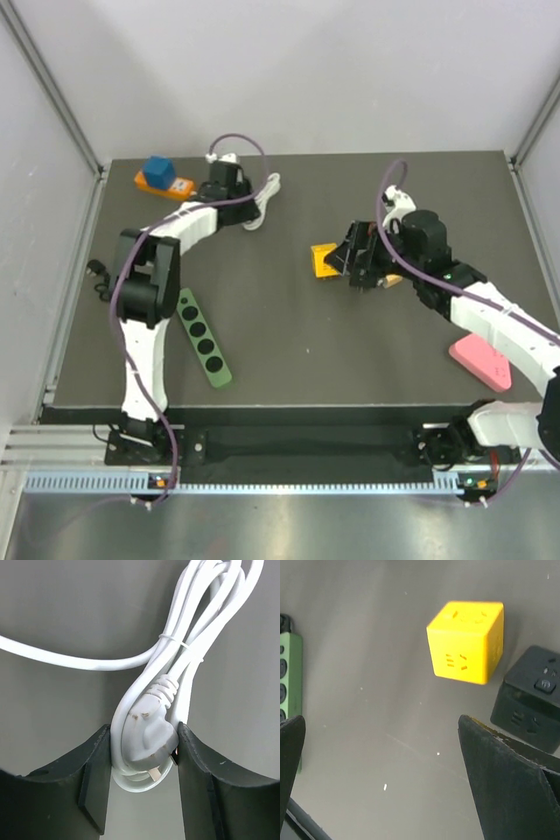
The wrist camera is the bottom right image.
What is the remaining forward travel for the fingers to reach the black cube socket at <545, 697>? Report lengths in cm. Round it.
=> 4 cm.
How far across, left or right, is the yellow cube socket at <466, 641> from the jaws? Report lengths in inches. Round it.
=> 3 in to the right.
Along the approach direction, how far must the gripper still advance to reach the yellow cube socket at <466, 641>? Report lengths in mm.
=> 101 mm.
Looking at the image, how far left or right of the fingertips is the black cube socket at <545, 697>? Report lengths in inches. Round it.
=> 5 in to the right.
